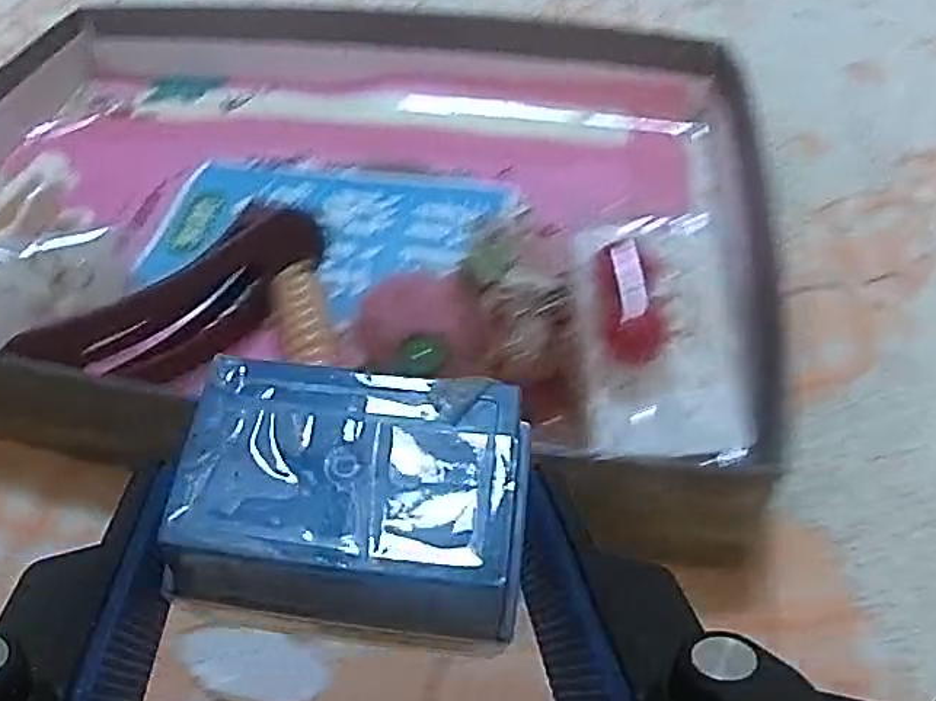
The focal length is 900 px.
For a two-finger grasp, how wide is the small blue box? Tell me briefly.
It measures about 0.041m.
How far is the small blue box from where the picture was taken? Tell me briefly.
About 0.100m.
